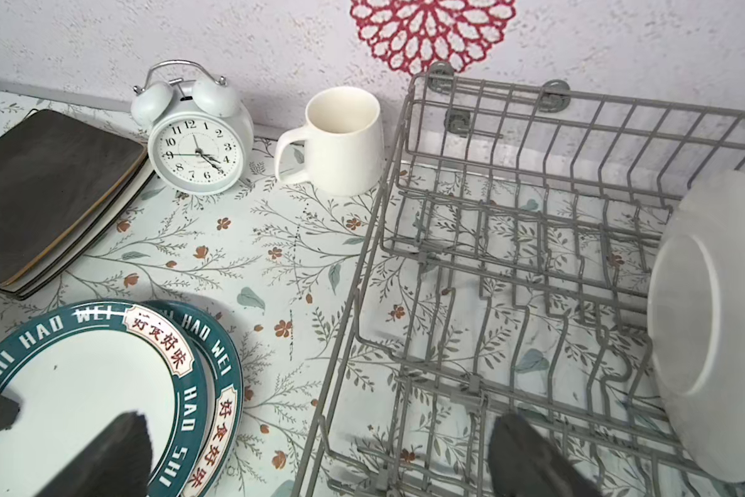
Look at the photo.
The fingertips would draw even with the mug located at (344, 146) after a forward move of 35.0cm.
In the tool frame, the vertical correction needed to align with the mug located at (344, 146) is 6.0cm down.
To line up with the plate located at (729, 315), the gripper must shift right.
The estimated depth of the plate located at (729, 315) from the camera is 24.3cm.
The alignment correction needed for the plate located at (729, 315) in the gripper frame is 23.4cm right and 7.6cm down.
